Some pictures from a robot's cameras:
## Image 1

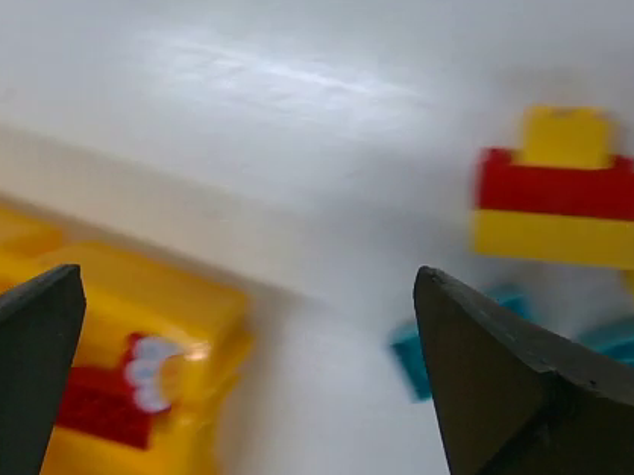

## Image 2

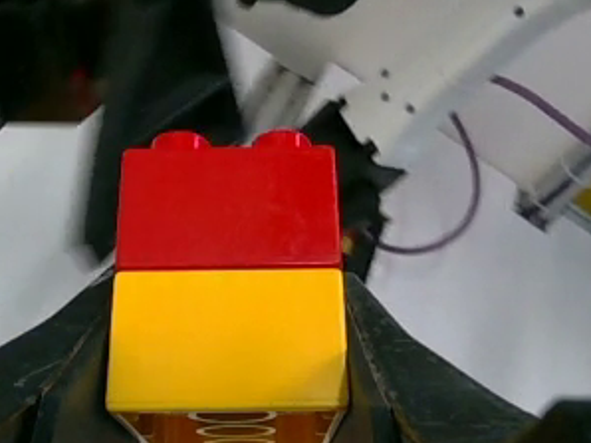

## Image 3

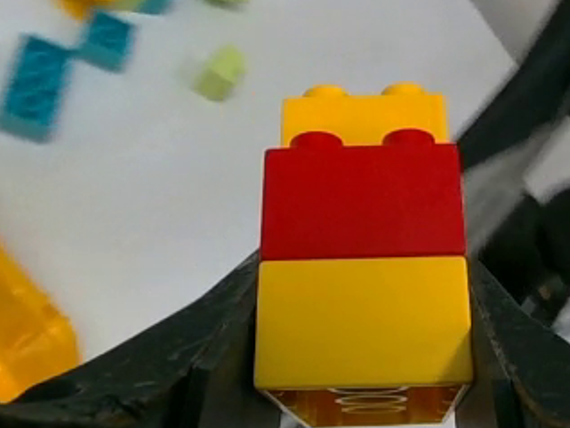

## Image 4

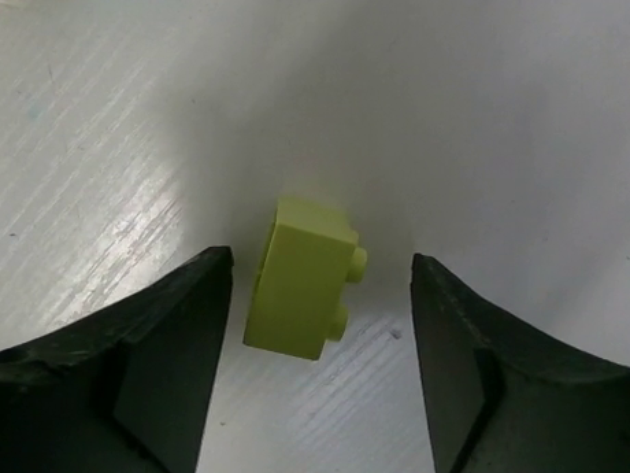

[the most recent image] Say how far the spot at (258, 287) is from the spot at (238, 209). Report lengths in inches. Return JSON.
{"estimate_in": 1.3}
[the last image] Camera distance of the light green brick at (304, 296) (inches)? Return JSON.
{"estimate_in": 5.0}
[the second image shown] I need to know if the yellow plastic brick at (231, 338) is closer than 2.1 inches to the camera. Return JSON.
{"estimate": false}
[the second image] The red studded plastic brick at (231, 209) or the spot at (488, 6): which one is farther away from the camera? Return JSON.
{"estimate": "spot at (488, 6)"}
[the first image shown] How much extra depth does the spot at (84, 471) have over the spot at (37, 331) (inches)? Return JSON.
{"estimate_in": 9.3}
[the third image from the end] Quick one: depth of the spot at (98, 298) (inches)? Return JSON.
{"estimate_in": 4.8}
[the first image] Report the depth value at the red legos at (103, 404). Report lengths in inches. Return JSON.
{"estimate_in": 12.7}
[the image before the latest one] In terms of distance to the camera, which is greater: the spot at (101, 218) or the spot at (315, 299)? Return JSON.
{"estimate": "spot at (101, 218)"}
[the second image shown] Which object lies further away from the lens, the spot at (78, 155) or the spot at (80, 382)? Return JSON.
{"estimate": "spot at (78, 155)"}
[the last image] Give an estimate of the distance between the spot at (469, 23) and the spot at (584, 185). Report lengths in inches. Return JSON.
{"estimate_in": 2.3}
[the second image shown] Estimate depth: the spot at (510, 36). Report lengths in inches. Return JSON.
{"estimate_in": 21.1}
